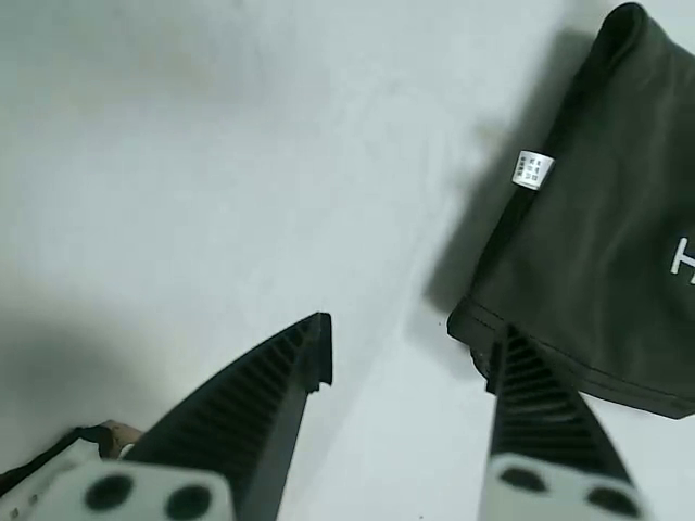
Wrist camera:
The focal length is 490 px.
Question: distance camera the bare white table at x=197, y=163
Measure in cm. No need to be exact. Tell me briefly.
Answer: Roughly 22cm.

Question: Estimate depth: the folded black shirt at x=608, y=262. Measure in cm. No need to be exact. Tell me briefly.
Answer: Its depth is about 24cm.

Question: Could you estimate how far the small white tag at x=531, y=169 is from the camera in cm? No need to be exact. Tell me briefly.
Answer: That's 21cm.

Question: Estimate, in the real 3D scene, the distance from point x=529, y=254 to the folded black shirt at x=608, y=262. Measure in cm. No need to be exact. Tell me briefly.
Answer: 5cm or so.

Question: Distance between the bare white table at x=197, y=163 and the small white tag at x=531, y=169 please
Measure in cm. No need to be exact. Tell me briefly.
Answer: Approximately 15cm.

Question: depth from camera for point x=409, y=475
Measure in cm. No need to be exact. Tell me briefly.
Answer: Estimated at 26cm.

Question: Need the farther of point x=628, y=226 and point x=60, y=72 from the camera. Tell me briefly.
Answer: Point x=628, y=226 is further away.

